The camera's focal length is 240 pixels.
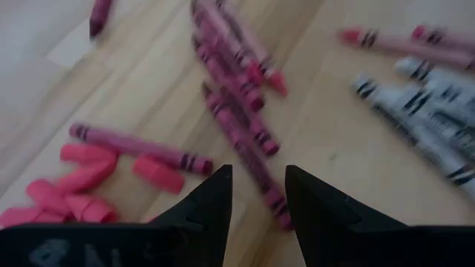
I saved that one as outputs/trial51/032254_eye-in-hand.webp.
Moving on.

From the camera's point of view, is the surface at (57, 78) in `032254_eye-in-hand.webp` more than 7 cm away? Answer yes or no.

Yes.

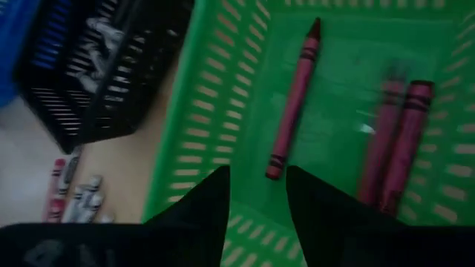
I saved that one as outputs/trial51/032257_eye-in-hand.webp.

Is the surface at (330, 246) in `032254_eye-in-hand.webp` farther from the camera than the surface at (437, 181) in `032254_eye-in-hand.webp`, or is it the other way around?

surface at (437, 181) in `032254_eye-in-hand.webp`

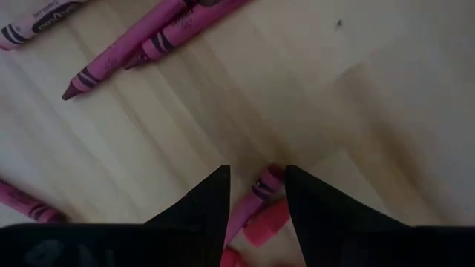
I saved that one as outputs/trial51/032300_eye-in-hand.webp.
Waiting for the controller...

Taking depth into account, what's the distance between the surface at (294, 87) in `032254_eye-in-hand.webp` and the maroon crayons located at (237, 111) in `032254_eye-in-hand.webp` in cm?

4

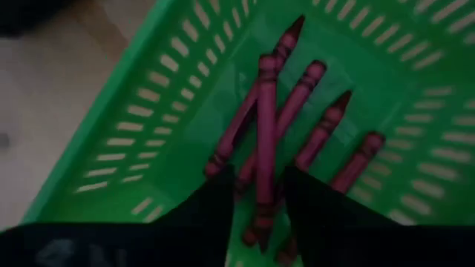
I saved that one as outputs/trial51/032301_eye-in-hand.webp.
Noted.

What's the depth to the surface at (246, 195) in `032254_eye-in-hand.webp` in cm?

12

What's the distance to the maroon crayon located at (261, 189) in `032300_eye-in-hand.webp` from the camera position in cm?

10

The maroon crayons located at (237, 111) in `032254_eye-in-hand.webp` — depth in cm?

13

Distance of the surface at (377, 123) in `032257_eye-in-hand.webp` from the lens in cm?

12

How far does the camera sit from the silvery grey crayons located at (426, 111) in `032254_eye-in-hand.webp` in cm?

13

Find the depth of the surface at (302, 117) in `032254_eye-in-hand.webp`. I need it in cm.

13

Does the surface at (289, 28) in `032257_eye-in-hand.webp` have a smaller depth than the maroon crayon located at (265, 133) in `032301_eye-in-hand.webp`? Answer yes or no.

No.

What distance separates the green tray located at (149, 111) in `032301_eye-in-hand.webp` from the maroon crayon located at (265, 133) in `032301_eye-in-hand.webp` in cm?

5

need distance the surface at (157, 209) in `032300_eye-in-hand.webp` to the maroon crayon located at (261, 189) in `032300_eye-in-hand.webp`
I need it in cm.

5

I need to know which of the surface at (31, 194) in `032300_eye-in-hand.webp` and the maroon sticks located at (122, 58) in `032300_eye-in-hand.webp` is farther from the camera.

surface at (31, 194) in `032300_eye-in-hand.webp`

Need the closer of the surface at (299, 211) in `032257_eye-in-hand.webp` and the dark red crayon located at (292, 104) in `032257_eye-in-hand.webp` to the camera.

surface at (299, 211) in `032257_eye-in-hand.webp`

